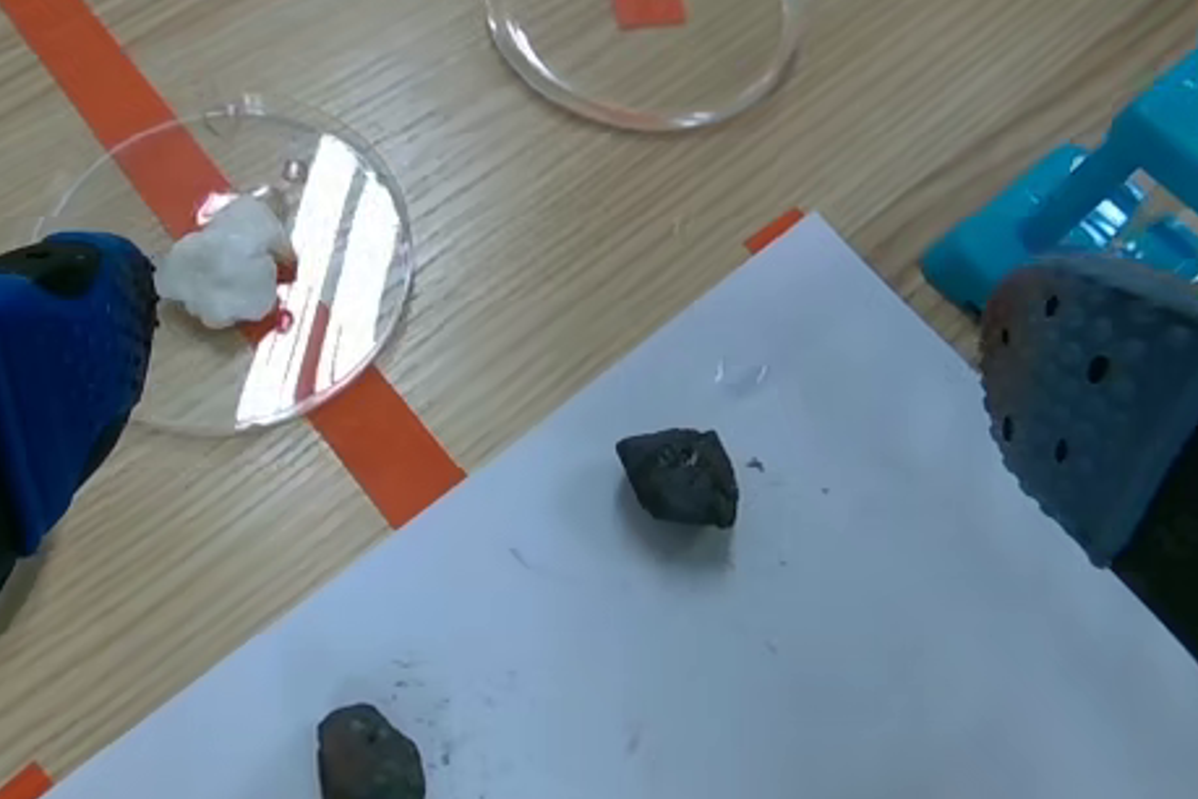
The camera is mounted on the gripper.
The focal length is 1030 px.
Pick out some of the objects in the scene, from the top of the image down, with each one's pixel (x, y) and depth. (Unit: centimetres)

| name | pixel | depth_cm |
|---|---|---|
| white cotton ball | [225, 272] | 23.5 |
| clear petri dish | [345, 296] | 24.8 |
| black rock | [679, 476] | 21.3 |

